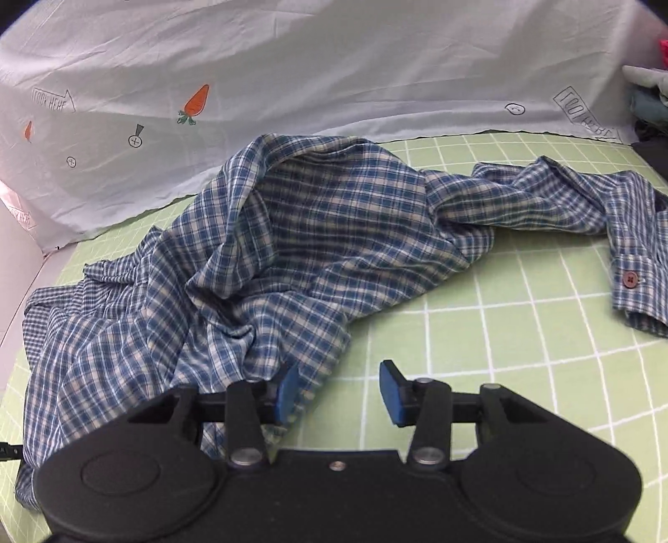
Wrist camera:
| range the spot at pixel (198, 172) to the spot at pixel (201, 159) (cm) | 2.6 |
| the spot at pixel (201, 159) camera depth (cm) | 43.7 |
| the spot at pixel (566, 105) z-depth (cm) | 28.5 |
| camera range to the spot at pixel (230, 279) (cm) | 16.9 |
